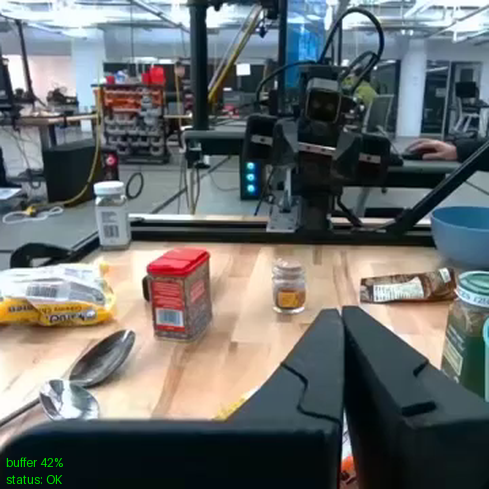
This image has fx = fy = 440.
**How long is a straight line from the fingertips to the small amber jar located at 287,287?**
The small amber jar located at 287,287 is located 40.5 centimetres from the end effector's fingertips.

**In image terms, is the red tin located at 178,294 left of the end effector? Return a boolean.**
True

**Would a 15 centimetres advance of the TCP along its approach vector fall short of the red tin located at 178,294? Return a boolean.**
True

